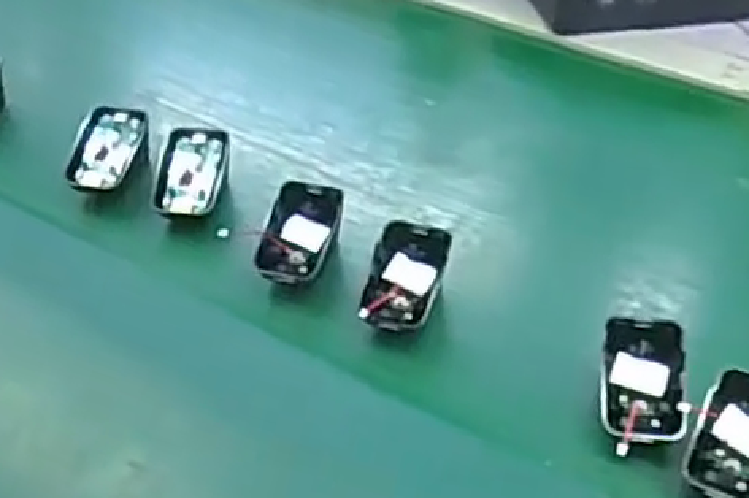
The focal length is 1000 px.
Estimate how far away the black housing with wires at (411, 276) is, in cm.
59.7
